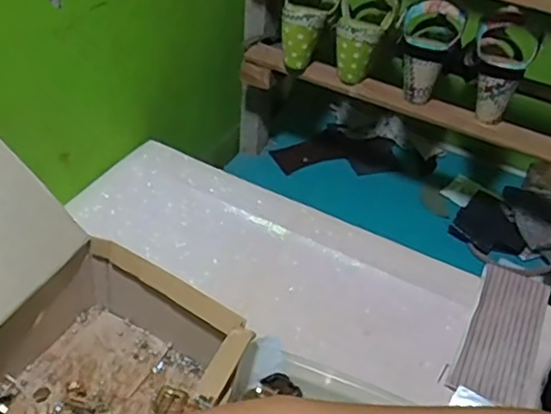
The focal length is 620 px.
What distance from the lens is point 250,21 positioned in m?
1.013

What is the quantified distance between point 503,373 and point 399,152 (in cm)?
60.5

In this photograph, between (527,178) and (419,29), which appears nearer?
(419,29)

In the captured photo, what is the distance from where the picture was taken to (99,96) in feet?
2.643

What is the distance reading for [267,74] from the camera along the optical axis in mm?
962

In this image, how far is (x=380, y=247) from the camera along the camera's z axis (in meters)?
0.792

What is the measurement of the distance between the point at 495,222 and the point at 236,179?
1.518ft

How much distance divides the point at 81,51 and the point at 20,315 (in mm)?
320

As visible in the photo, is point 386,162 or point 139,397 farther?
point 386,162

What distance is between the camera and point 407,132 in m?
1.236

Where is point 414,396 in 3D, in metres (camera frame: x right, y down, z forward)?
(0.151, 0.205, 0.676)

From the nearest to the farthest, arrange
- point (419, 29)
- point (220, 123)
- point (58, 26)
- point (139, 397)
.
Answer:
point (139, 397), point (58, 26), point (419, 29), point (220, 123)

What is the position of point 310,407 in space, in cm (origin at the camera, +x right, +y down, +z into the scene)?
(2.3, 13.0, 40.7)

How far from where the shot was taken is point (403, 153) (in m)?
1.204

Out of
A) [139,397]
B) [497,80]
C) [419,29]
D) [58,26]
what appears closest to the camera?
[139,397]

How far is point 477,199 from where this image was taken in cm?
108.7

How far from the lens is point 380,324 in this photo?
717 mm

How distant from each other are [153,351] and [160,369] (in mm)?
22

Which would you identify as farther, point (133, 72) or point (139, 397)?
point (133, 72)

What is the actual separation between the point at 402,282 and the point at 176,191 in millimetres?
324

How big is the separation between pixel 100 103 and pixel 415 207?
57.2cm

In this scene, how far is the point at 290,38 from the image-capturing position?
2.864 ft

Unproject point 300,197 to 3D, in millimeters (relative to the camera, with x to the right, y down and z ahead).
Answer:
(45, -17, 1135)
